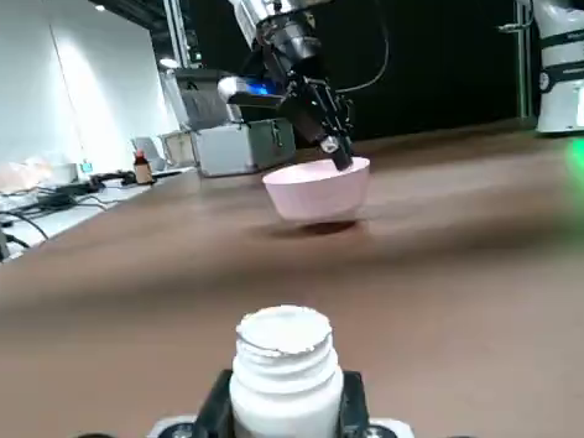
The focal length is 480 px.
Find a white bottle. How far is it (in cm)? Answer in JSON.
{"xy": [286, 384], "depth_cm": 12.8}
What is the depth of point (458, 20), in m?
1.622
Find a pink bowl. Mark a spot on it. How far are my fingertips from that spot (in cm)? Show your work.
Where the fingertips would meet: pixel (292, 395), depth ~ 15.6 cm
Pink bowl: pixel (311, 192), depth ~ 49.8 cm
Ahead = object depth - fingertip depth = 49.8 - 15.6 = 34.2 cm
Right of the fingertips ~ 0.2 cm
Down from the fingertips ~ -9.9 cm
Total distance = sqrt(ahead**2 + right**2 + down**2) = sqrt(34.2**2 + 0.2**2 + (-9.9)**2) = 35.6 cm
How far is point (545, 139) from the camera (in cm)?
101.6
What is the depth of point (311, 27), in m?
0.647
